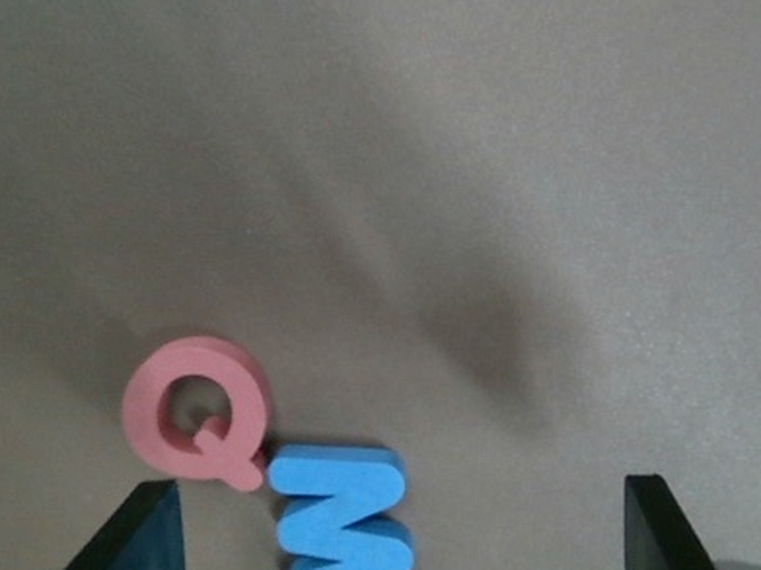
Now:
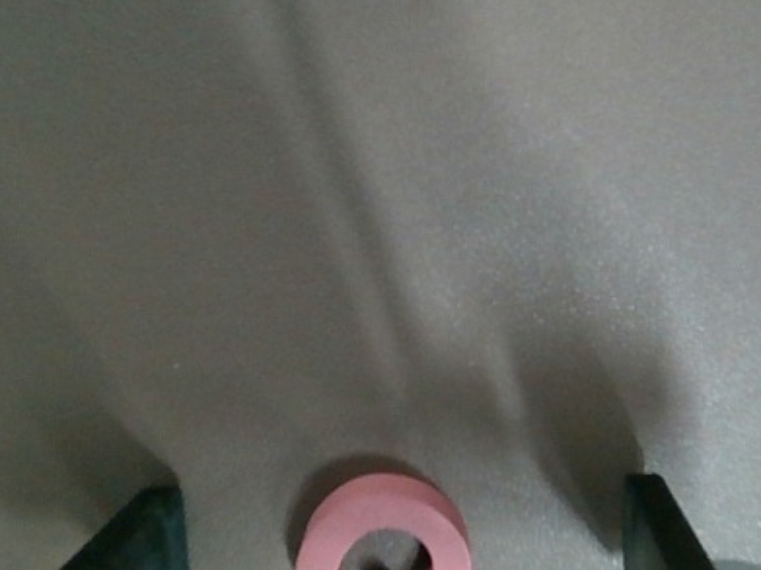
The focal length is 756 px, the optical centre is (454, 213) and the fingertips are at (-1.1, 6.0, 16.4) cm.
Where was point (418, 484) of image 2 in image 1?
[219, 343]
